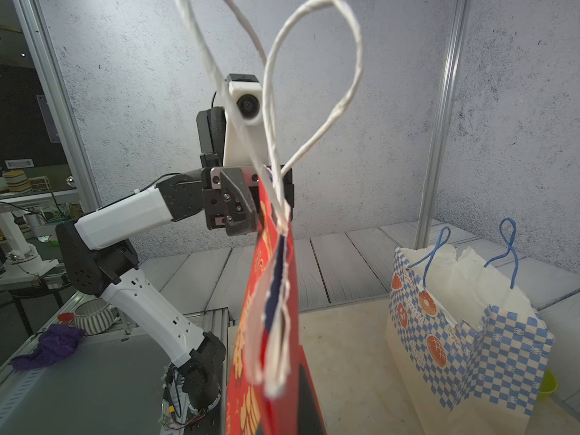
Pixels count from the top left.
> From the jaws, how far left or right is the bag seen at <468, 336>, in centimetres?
It's 25.7 centimetres right.
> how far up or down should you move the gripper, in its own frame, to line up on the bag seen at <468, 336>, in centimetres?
Go 19.9 centimetres down.
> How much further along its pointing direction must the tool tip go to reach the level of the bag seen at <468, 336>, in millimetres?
Looks like 195 millimetres.
